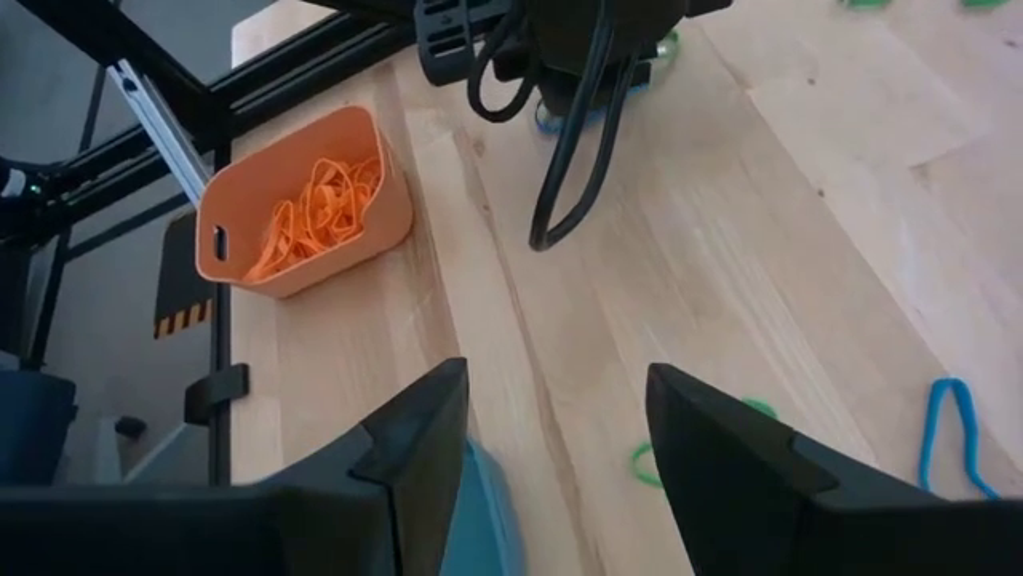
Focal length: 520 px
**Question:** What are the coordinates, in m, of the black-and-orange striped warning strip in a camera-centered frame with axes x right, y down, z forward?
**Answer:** -1.049, 0.086, 1.665

